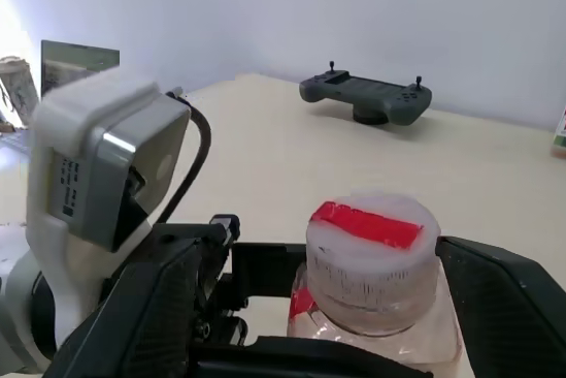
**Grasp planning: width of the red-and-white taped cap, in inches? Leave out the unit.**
1.3

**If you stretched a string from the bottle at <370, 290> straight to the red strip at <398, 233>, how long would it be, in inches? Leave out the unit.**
0.6

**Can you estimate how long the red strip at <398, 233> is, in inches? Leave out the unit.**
1.1

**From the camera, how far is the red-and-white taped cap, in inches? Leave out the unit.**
3.9

